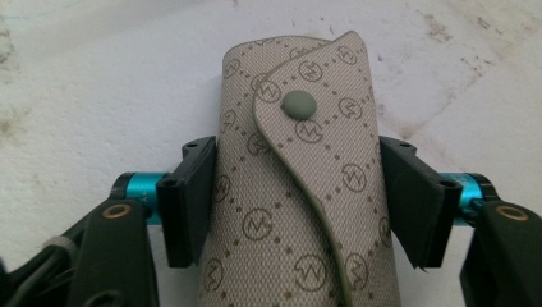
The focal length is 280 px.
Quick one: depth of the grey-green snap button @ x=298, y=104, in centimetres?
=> about 8.3cm
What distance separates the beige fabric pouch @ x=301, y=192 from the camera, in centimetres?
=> about 7.7cm
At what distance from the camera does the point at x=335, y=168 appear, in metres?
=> about 0.079m
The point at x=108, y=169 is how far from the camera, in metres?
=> about 0.110m
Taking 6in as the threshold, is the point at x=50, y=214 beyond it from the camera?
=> no
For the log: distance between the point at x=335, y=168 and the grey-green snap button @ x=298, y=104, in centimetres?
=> about 2.2cm
